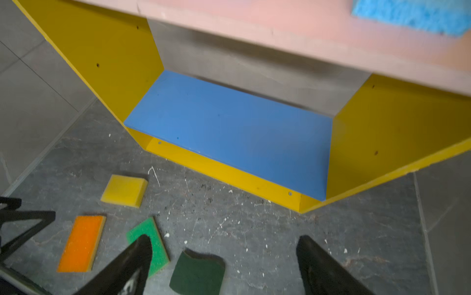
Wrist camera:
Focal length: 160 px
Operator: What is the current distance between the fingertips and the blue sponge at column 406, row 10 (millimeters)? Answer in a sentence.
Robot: From the end effector fingertips to the blue sponge at column 406, row 10 it is 195 millimeters.
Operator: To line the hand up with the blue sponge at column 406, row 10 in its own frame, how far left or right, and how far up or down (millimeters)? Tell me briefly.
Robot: You'd move 132 millimeters right and 116 millimeters up.
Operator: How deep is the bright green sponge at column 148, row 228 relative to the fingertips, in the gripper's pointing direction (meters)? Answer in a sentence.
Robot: Projected onto the approach axis, the distance from the fingertips to the bright green sponge at column 148, row 228 comes to 0.229 meters.
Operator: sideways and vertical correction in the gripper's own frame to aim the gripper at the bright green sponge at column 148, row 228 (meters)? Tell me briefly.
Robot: Move 0.191 meters left and 0.271 meters down.
